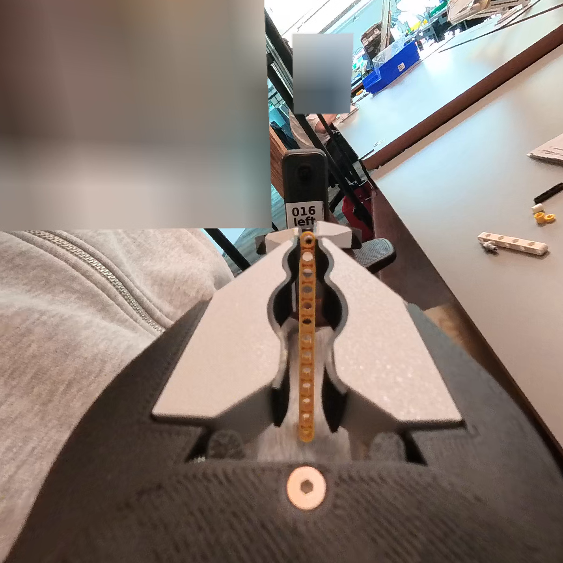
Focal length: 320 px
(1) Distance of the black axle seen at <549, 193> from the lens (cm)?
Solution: around 29.6 cm
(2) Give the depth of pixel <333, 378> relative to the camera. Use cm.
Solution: around 7.2 cm
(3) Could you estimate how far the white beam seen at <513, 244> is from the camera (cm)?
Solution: around 27.5 cm
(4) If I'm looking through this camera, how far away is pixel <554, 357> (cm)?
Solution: around 19.4 cm
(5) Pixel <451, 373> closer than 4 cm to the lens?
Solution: no
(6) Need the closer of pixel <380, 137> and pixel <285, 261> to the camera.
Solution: pixel <285, 261>
